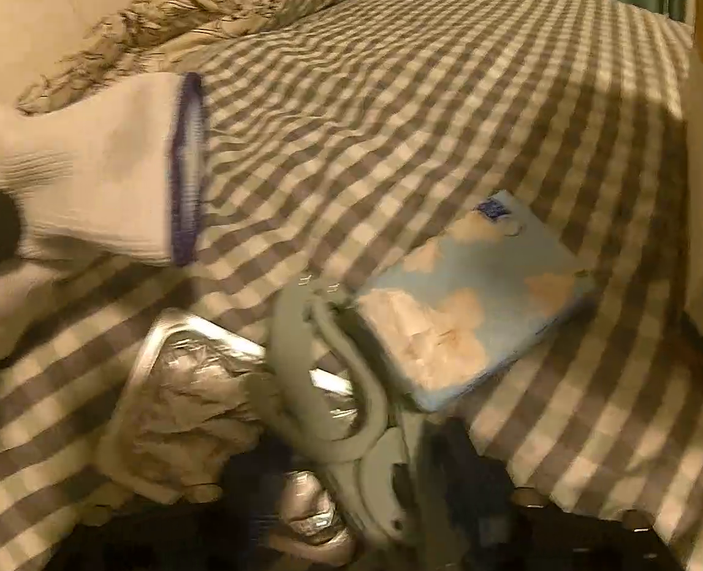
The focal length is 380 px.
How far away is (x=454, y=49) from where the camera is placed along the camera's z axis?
0.643 ft

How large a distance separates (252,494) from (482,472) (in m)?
0.051

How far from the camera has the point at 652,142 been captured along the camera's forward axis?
0.117 metres

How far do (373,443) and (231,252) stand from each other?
0.084 m

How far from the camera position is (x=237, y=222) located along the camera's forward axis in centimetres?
14.3

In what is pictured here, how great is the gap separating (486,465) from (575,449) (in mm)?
25

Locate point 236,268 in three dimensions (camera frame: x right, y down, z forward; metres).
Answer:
(-0.040, -0.007, 0.129)

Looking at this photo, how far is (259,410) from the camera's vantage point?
96mm

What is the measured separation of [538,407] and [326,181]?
0.376 ft

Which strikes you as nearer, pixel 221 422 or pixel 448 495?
pixel 448 495

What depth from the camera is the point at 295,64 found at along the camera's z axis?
9.04 inches

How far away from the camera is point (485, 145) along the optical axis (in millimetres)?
142

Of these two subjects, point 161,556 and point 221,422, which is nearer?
point 161,556

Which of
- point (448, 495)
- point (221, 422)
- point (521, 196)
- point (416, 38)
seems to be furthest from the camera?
point (416, 38)

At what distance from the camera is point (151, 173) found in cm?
6.5

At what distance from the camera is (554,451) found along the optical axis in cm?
7.7

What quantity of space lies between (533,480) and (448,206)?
93 millimetres

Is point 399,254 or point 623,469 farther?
point 399,254

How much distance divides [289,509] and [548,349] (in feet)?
0.261

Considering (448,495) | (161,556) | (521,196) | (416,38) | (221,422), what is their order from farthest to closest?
(416,38), (521,196), (221,422), (448,495), (161,556)

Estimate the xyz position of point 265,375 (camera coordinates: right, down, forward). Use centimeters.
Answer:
(-2.5, 2.5, 10.3)

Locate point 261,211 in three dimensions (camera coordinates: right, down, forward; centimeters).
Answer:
(-3.6, -3.0, 14.7)

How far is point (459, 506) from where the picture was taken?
0.222ft
